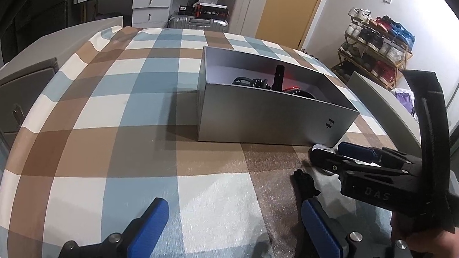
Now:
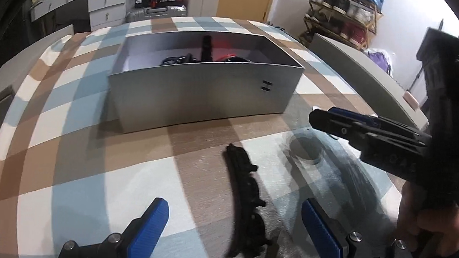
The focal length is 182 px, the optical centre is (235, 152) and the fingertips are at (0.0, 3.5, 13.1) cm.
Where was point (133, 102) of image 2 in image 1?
[216, 113]
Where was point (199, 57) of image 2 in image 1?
[271, 84]
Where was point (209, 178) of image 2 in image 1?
[279, 198]
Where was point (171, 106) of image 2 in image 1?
[251, 125]
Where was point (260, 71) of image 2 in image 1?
[327, 110]
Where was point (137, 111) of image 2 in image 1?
[218, 123]
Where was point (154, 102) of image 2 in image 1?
[235, 118]
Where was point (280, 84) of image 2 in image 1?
[339, 124]
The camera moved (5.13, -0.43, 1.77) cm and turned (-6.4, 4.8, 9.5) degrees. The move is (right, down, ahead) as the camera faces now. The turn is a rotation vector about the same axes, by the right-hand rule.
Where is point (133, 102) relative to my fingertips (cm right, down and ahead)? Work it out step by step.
In image 1: (216, 113)
Lens distortion: too large to triangulate
Depth ≈ 12.8 cm
Right of the camera ≈ -8.3 cm
Down from the camera ≈ -4.1 cm
Offset = (right, down, depth) - fingertips = (-8.3, -4.1, 12.8) - (0.0, 3.5, 13.1) = (-8.3, -7.6, -0.3) cm
Would the fingertips close on that exact spot? no
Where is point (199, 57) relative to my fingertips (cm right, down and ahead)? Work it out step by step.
In image 1: (271, 84)
Lens distortion: too large to triangulate
Depth ≈ 20.8 cm
Right of the camera ≈ -4.6 cm
Down from the camera ≈ -12.2 cm
Offset = (right, down, depth) - fingertips = (-4.6, -12.2, 20.8) - (0.0, 3.5, 13.1) = (-4.6, -15.7, 7.7) cm
Would the fingertips close on that exact spot? no
